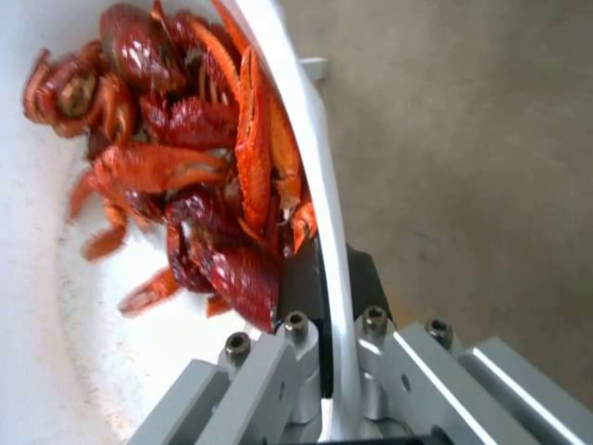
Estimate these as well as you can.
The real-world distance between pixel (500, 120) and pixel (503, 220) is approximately 23.0 centimeters.
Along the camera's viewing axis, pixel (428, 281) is 112.7 centimeters out.
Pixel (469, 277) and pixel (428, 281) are 14.1 centimeters apart.
